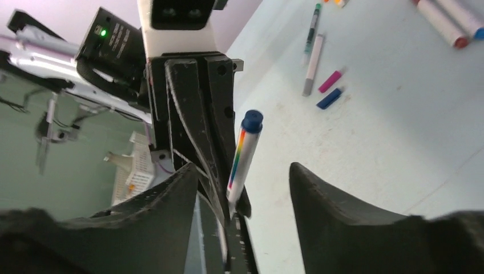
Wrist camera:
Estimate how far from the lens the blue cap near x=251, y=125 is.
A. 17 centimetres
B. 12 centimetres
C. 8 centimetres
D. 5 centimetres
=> B
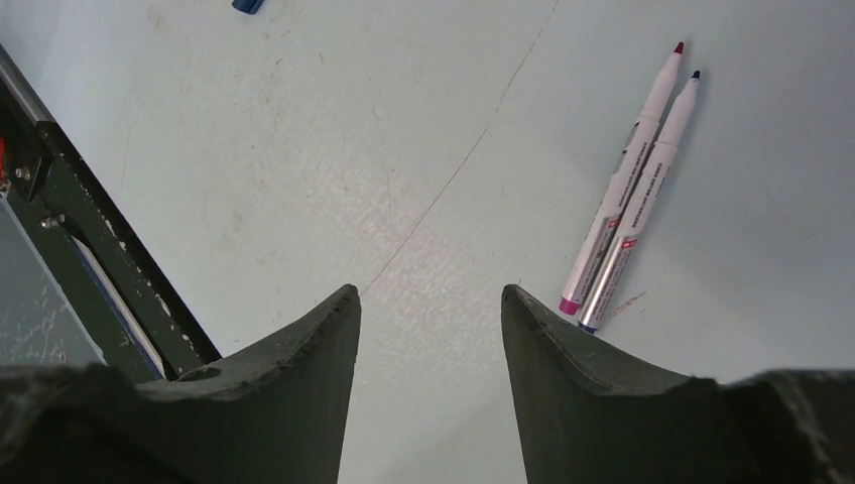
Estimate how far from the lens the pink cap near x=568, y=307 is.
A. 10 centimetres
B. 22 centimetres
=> B
